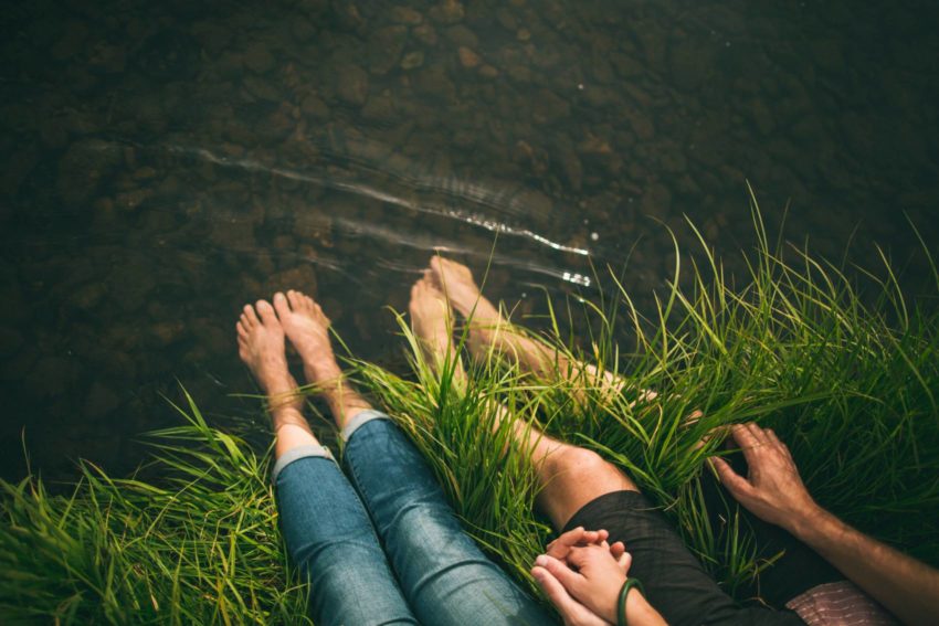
Along the camera's viewing axis, the rolled denim cuff at pixel x=298, y=456 is 1.4 m out.
